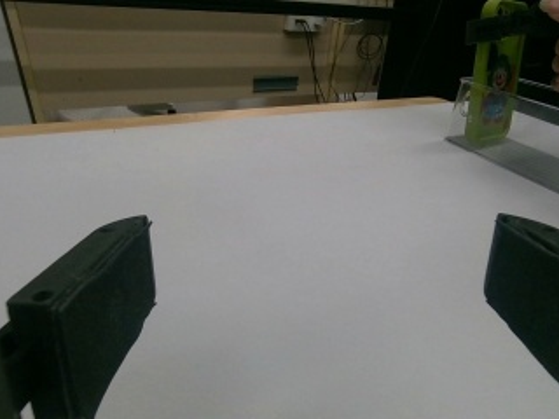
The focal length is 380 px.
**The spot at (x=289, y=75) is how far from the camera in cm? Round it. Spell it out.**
One hundred sixty-two centimetres.

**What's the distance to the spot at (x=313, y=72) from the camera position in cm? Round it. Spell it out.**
One hundred sixty-six centimetres.

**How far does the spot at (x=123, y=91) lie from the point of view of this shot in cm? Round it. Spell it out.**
One hundred thirty-six centimetres.

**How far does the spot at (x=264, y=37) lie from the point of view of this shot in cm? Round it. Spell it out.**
One hundred forty-eight centimetres.

